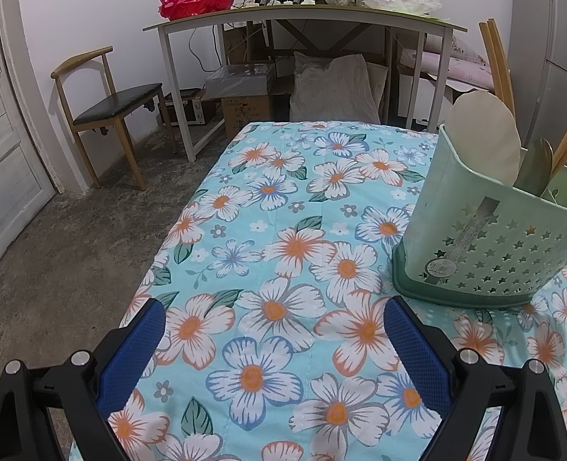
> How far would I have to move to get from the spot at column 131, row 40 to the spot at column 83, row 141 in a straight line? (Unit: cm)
It's about 70.6 cm.
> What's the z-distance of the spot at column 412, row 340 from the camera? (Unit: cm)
8.0 cm from the camera.
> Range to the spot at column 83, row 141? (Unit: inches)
Around 43.9 in.
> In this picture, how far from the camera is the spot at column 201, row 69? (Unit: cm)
165.3 cm or so.
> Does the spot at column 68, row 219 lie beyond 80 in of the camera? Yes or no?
No.
